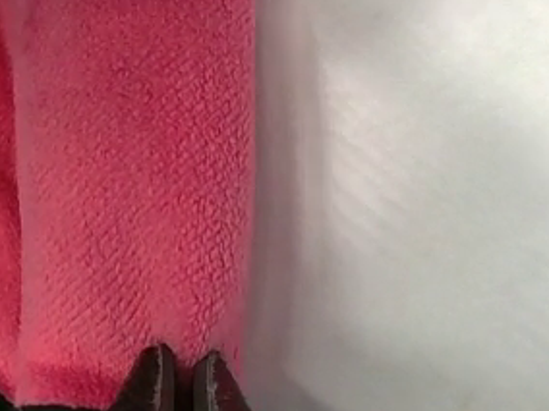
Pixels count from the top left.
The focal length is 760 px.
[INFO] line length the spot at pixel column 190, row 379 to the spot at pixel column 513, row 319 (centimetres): 6.5
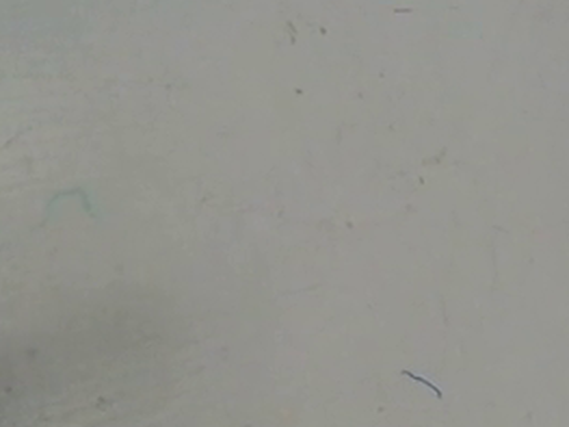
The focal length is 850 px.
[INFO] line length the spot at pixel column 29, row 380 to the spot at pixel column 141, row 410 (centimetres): 3.4
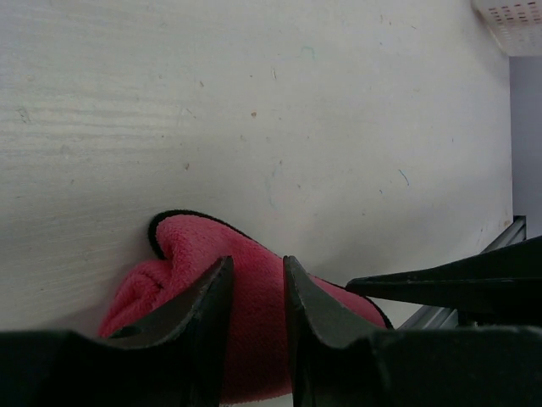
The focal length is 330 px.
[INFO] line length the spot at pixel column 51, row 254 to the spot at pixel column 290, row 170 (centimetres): 12.6
